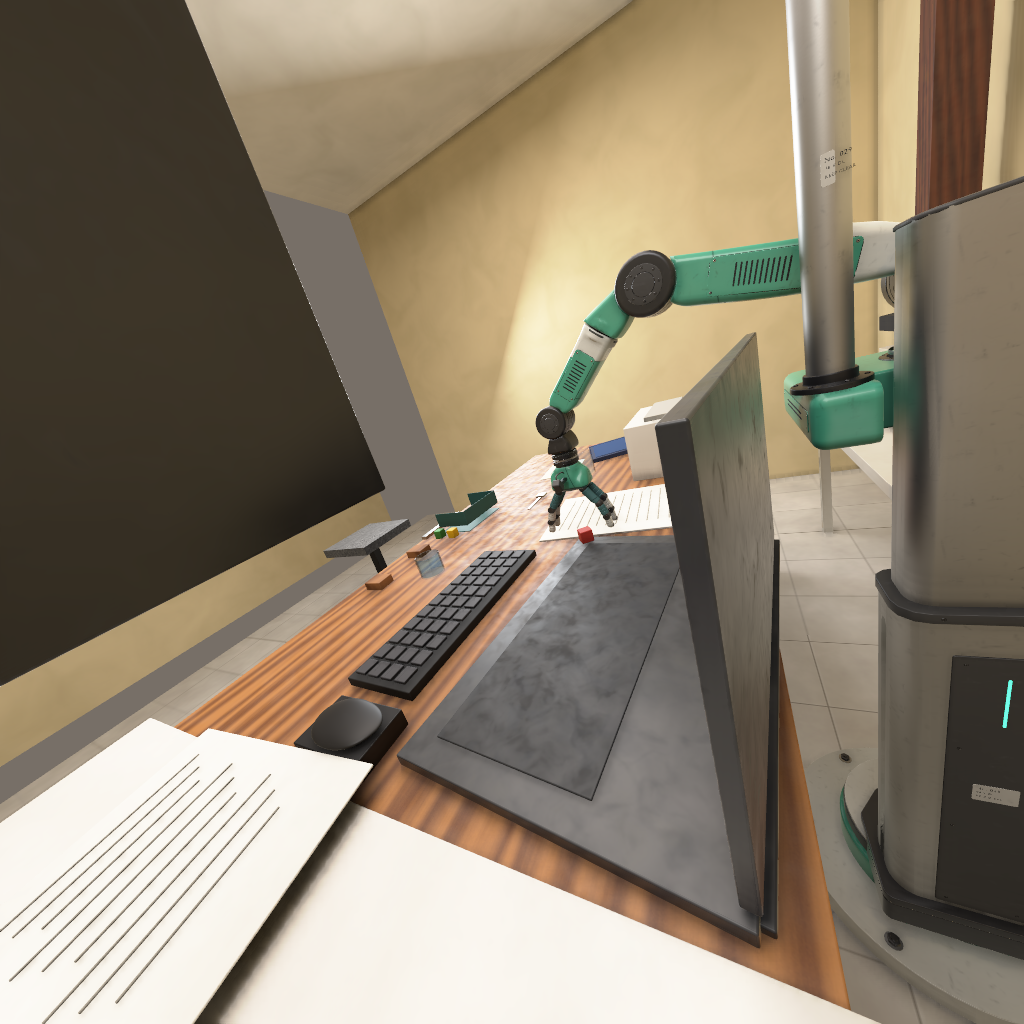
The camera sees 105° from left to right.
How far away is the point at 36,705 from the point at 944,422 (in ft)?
13.648

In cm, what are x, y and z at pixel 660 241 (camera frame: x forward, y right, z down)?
(259.1, 99.2, -180.8)

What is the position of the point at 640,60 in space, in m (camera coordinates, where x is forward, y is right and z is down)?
(2.290, 0.759, -2.666)

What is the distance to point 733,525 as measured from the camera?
262 millimetres

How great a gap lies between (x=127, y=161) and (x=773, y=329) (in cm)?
317.9

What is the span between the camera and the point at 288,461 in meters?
0.224

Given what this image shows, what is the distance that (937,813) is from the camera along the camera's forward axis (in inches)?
24.14

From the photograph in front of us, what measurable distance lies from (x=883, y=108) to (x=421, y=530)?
4.301 metres

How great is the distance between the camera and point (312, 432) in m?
0.239

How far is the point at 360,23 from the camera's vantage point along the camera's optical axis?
6.142ft

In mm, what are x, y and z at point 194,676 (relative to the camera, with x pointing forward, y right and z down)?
(2611, -2138, 1108)

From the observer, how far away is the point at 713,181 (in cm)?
236.5

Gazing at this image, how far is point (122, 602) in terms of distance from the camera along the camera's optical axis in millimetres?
159

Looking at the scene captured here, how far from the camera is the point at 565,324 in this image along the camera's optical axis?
3054mm

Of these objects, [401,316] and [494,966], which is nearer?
[494,966]

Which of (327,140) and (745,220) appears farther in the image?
(327,140)

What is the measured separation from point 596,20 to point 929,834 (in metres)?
3.772

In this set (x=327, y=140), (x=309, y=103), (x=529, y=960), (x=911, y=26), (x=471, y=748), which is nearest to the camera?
(x=529, y=960)

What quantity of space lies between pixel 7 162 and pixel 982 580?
0.873m

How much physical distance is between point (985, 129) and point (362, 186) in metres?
3.599

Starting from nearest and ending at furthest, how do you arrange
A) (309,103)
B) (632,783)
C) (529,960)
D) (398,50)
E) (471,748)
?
(529,960), (632,783), (471,748), (398,50), (309,103)

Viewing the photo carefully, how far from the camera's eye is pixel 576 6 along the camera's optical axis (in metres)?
2.135

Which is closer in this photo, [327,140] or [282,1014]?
[282,1014]
